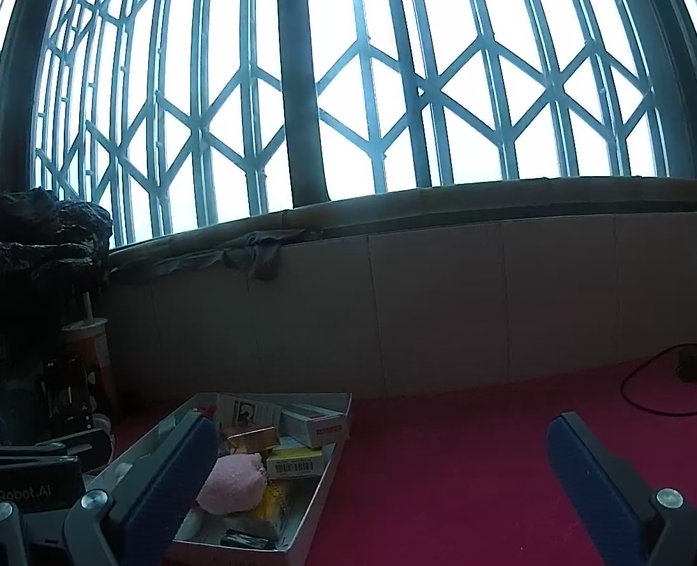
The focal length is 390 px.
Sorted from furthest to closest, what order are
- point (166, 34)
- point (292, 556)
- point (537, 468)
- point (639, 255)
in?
point (166, 34) > point (639, 255) > point (537, 468) > point (292, 556)

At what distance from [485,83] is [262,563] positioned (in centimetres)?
88.6

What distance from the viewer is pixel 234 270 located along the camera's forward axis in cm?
61.5

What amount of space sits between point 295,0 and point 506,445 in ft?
2.87

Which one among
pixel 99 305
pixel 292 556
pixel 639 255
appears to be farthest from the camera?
pixel 99 305

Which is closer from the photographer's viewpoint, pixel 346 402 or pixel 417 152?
pixel 346 402

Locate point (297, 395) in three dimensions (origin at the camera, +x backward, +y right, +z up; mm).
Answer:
(-548, -76, -161)

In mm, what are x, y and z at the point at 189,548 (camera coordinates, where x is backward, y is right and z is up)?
(-247, -135, -212)

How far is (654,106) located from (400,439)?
0.94 meters

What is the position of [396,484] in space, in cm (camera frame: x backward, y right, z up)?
(-36.9, 4.7, -21.0)

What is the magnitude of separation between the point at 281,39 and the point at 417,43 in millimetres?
287

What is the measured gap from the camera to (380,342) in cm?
59.2

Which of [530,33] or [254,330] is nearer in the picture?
[254,330]

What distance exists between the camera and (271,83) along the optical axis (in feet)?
2.62

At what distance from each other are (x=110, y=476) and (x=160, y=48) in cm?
98.1

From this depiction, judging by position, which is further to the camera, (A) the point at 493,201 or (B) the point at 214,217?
(B) the point at 214,217

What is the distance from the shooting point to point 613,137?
69.6cm

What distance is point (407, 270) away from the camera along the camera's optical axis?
0.57 meters

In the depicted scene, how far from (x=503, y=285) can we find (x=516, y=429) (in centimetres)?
21.8

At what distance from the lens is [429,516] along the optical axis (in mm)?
310

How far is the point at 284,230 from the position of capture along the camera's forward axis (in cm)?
61.5

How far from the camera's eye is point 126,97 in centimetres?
84.7

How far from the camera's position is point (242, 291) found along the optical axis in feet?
2.03
